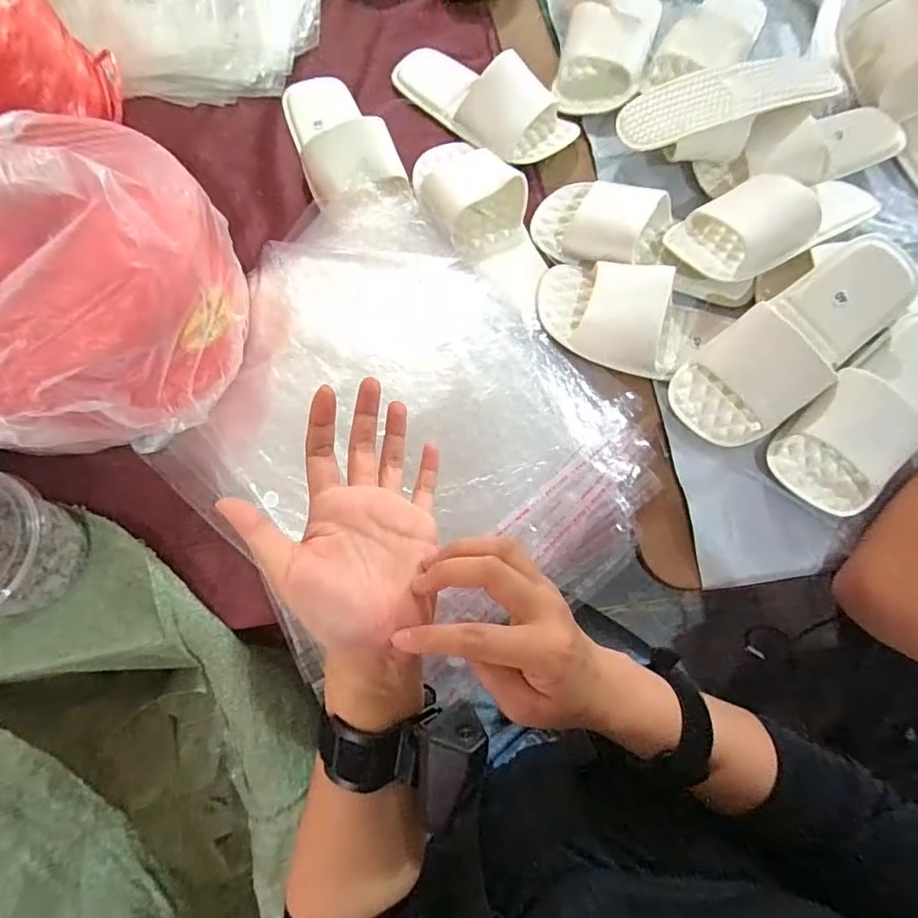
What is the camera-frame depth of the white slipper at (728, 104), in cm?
52.0
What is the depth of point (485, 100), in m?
0.530
